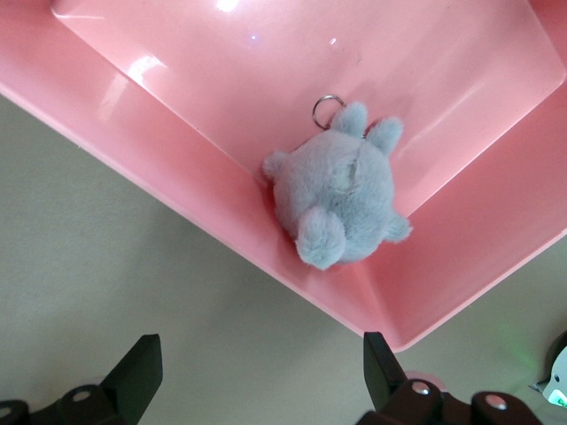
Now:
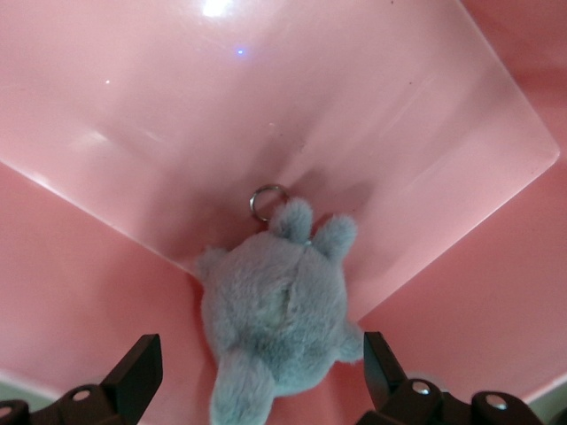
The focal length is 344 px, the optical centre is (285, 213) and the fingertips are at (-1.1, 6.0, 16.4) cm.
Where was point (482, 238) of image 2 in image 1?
[501, 149]
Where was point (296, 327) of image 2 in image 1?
[361, 190]
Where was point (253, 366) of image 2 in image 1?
[330, 216]
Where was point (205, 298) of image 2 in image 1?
[278, 183]
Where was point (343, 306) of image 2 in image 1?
[391, 190]
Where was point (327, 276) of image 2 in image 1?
[380, 162]
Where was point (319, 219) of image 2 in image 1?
[370, 123]
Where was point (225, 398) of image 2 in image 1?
[314, 230]
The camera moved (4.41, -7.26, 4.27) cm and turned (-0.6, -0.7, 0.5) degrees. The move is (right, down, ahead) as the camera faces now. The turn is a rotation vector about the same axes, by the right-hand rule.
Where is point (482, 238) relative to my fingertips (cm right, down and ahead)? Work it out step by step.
Same point in image 1: (501, 149)
Lens distortion: small
Corrected for the turn = (501, 149) rotated by (0.6, 0.7, -0.5) degrees = (507, 143)
Shift in y = 143 - 238 = -95 px
Pixels from centre = 143 - 213 = -70 px
Depth = (focal length * move down - pixels from centre * move ahead) / shift = (344 * (-7.26) - (-70) * 4.27) / (-95) = (-2497.44 - (-298.9)) / (-95) = -2198.54 / (-95) = 23.1 cm
Right of the camera = (x - centre x) * depth / focal length = (482 - 285) * 23.1 / 344 = 13.2 cm
Down from the camera = (y - centre y) * depth / focal length = (238 - 213) * 23.1 / 344 = 1.7 cm
Offset = (right, down, depth) - fingertips = (13.2, 1.7, 23.1) - (-1.1, 6.0, 16.4) = (14.3, -4.3, 6.7) cm
Between the fingers? no
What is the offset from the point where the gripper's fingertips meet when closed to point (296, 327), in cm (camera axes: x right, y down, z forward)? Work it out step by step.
Same point in image 1: (361, 190)
Lens distortion: small
Corrected for the turn = (361, 190) rotated by (0.6, 0.7, -0.5) degrees = (365, 186)
Shift in y = 186 - 327 = -141 px
Pixels from centre = 186 - 213 = -27 px
Depth = (focal length * move down - pixels from centre * move ahead) / shift = (344 * (-7.26) - (-27) * 4.27) / (-141) = (-2497.44 - (-115.29)) / (-141) = -2382.15 / (-141) = 16.9 cm
Right of the camera = (x - centre x) * depth / focal length = (296 - 285) * 16.9 / 344 = 0.5 cm
Down from the camera = (y - centre y) * depth / focal length = (327 - 213) * 16.9 / 344 = 5.6 cm
Offset = (right, down, depth) - fingertips = (0.5, 5.6, 16.9) - (-1.1, 6.0, 16.4) = (1.6, -0.4, 0.5) cm
Between the fingers? maybe
